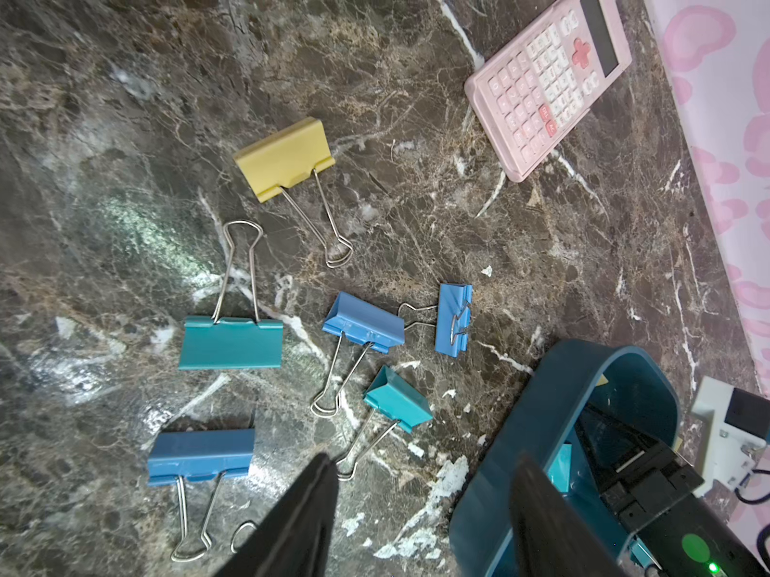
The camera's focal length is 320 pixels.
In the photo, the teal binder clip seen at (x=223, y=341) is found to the left of the gripper.
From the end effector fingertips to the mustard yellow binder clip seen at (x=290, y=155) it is 16.8 centimeters.
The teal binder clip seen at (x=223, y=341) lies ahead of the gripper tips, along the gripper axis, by 8.8 centimeters.
